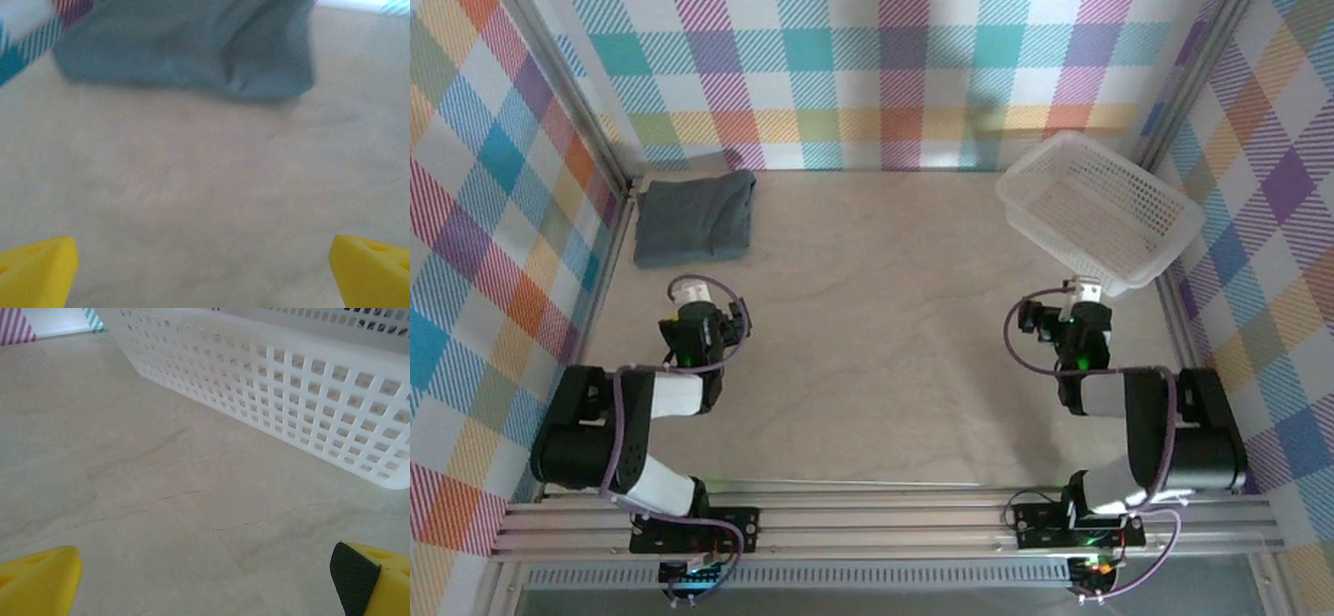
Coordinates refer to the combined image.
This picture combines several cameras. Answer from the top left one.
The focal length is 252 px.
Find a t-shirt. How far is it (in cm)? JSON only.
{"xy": [186, 54], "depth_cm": 21.5}
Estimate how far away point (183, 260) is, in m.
0.145
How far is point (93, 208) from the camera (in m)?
0.165
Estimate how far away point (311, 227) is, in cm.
15.8
